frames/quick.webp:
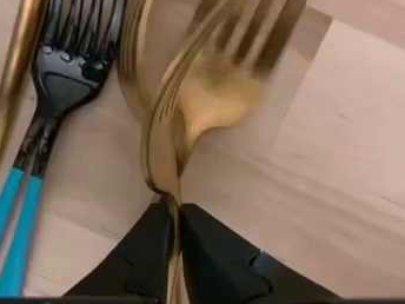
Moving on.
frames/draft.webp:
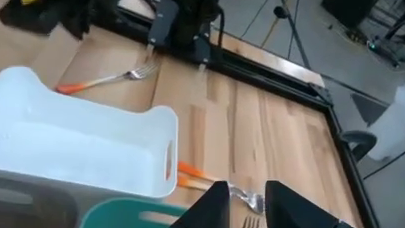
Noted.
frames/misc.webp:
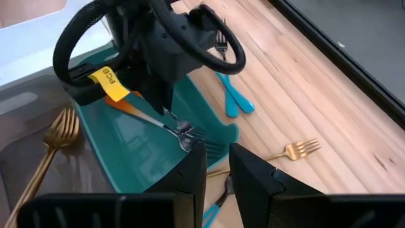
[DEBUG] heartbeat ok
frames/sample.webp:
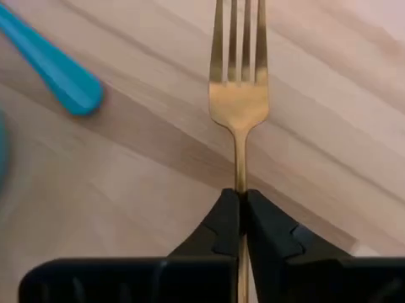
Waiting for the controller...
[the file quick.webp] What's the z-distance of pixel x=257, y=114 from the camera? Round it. 5 inches
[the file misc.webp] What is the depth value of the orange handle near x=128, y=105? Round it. 12 inches
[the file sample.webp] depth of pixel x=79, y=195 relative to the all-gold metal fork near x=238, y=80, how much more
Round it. 1 inch
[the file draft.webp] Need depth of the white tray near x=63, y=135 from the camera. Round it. 17 inches
